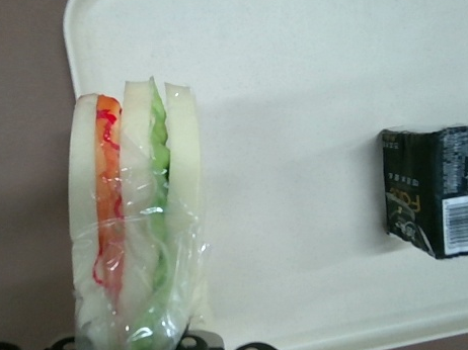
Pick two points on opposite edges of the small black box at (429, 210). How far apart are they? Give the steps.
Actual size ≈ 7.1 cm
Edge pixels: (427, 130), (431, 255)
Apparent size = √((431 − 427)² + (255 − 130)²) = 125 px
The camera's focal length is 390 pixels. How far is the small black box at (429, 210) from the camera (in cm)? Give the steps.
Depth = focal length × actual size ÷ apparent size = 390 × 7.1 ÷ 125 = 22.2 cm
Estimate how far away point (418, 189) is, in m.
0.226
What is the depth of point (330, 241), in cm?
26.7
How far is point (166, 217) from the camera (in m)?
0.119
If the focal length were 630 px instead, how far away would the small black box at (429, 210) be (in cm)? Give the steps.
Depth = focal length × actual size ÷ apparent size = 630 × 7.1 ÷ 125 = 35.8 cm
